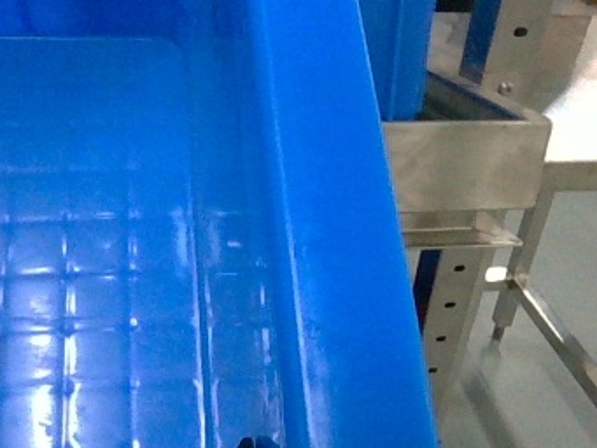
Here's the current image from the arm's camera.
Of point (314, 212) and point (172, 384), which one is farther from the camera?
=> point (172, 384)
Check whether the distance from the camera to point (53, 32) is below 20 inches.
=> Yes
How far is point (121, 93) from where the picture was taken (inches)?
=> 11.0
